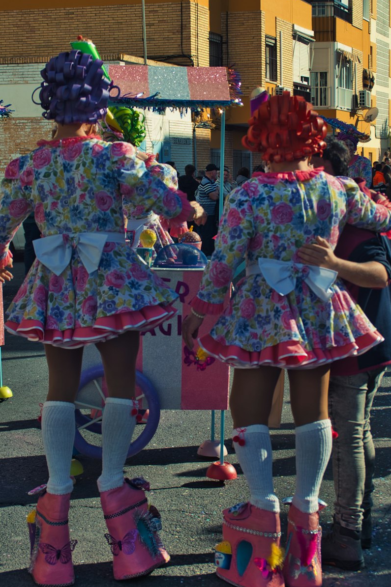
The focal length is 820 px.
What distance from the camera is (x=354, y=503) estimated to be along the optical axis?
3.49m

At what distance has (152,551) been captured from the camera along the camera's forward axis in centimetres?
348

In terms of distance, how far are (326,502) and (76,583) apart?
145 centimetres

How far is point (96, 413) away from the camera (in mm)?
4953

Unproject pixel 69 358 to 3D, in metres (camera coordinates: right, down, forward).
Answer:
(-0.53, 0.27, 3.44)

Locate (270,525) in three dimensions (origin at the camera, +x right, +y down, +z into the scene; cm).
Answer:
(30, 92, 329)

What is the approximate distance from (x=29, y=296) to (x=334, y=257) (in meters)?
1.27

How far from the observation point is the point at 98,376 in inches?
184

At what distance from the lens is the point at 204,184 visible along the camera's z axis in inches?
550

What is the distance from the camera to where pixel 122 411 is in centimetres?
343

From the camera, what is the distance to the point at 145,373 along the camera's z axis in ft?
15.2

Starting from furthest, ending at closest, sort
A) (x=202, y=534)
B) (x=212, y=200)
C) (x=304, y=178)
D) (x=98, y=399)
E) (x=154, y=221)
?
(x=212, y=200), (x=154, y=221), (x=98, y=399), (x=202, y=534), (x=304, y=178)

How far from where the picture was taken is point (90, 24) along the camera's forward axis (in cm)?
2263

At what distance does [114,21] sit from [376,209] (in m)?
20.6

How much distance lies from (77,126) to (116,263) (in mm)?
618

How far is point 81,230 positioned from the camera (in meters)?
3.39

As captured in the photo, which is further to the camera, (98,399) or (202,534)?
(98,399)

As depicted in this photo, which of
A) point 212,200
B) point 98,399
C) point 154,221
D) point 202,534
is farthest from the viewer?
point 212,200

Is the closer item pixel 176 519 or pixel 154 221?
pixel 176 519

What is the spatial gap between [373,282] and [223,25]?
24206 mm

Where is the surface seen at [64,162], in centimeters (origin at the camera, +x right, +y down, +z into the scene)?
(-54, -54, 338)

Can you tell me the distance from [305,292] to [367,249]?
0.40m

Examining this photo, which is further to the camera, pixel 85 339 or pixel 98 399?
pixel 98 399
